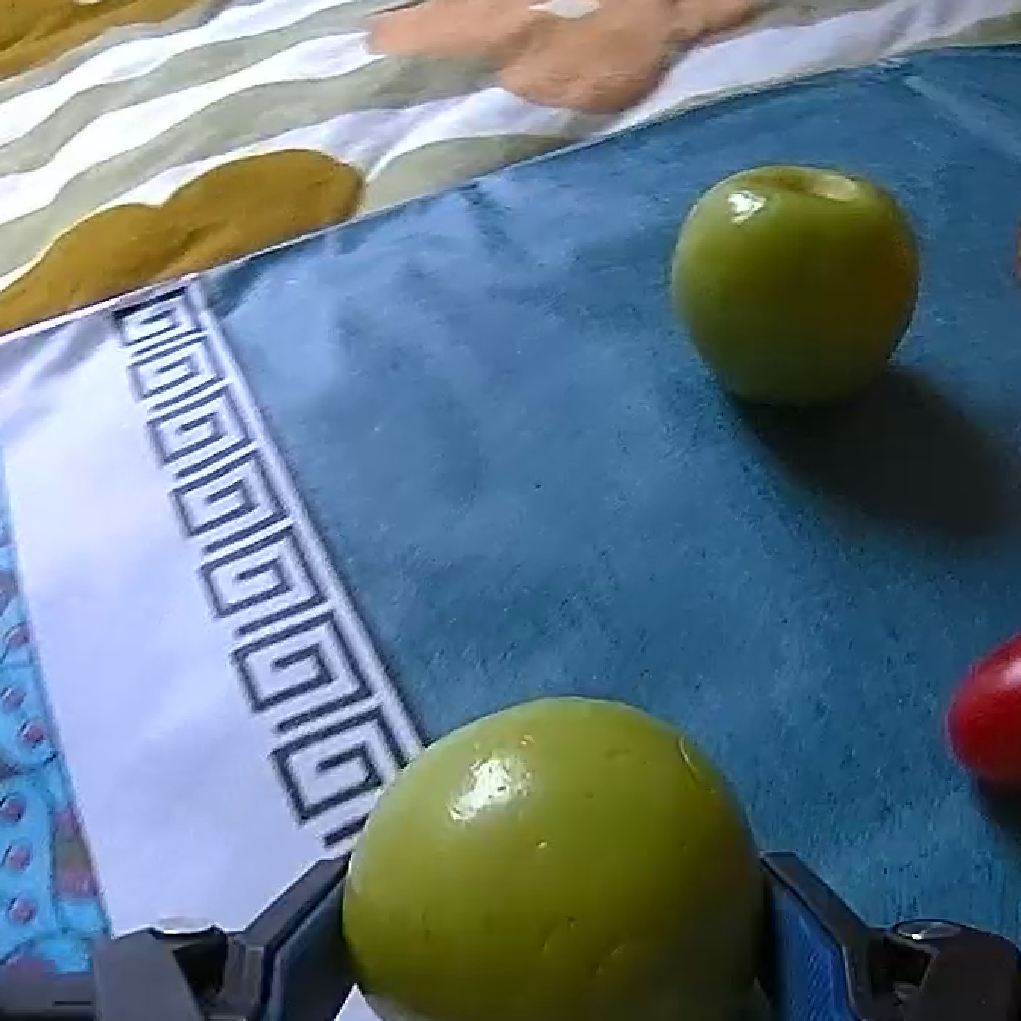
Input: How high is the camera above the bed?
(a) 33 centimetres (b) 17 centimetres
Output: (b)
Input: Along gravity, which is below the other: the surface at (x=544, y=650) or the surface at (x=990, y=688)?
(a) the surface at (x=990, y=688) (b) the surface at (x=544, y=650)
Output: (b)
